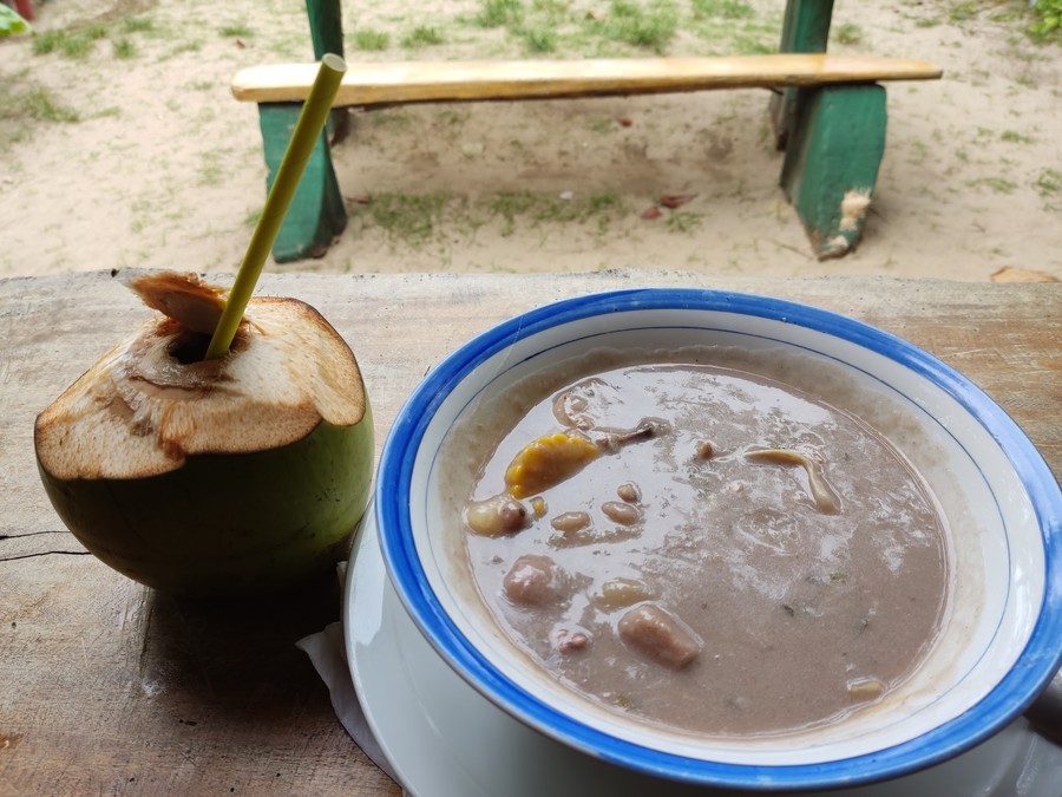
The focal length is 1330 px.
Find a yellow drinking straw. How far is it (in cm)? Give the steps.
Pixel: (277, 200)
Edge pixels: (214, 358), (336, 56)
Size in pixels = √((336 − 214)² + (358 − 56)²) = 326 px
True size ≈ 12.1 cm
Distance from the camera = focal length × true size / size in pixels = 1330 × 12.1 / 326 = 49.4 cm
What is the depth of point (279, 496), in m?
0.532
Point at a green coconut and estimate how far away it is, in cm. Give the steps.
Pixel: (214, 446)
Edge pixels: (39, 470), (372, 423)
Size in pixels = √((372 − 39)² + (470 − 423)²) = 336 px
True size ≈ 13.4 cm
Distance from the camera = focal length × true size / size in pixels = 1330 × 13.4 / 336 = 53.0 cm
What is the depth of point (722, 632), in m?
0.519
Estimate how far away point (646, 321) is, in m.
0.615
